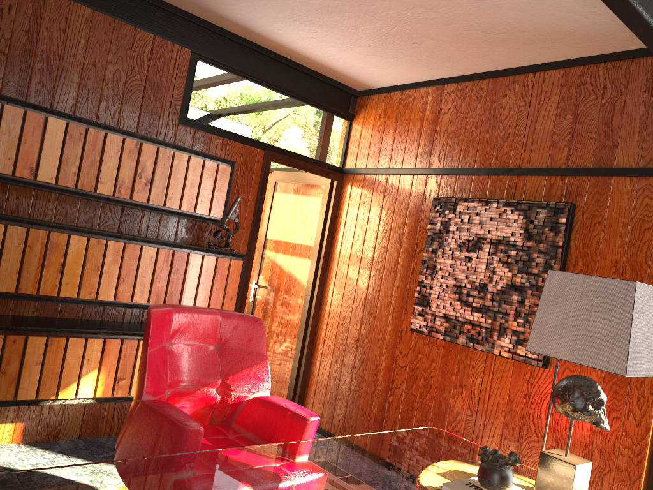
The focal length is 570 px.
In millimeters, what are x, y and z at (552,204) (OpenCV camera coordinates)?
(1194, -214, 2988)

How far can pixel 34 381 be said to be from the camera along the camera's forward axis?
276cm

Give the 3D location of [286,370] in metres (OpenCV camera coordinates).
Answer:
(-0.31, 0.98, 4.42)

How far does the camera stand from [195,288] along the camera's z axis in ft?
10.8

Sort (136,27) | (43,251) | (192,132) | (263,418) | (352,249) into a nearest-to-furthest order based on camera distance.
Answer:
(263,418)
(43,251)
(136,27)
(192,132)
(352,249)

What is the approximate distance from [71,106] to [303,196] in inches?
76.4

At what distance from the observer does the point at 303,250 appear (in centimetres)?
447

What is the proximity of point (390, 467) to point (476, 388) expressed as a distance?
154cm

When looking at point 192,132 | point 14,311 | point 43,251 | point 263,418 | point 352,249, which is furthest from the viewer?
point 352,249

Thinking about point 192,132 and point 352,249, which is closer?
point 192,132

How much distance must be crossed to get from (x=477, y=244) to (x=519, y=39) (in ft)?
3.72

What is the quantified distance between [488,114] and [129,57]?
214 cm

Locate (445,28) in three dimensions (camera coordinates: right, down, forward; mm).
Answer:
(629, -1145, 2991)

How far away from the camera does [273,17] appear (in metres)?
3.25

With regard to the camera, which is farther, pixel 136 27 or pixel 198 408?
pixel 136 27

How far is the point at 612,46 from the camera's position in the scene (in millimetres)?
2859

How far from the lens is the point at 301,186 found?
457cm

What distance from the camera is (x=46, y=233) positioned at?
2.73 meters

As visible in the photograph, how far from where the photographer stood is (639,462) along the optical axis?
2.57 metres

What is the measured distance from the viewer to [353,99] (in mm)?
4349

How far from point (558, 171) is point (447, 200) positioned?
699 millimetres

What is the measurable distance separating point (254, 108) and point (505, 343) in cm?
219

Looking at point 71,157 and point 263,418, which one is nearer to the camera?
point 263,418
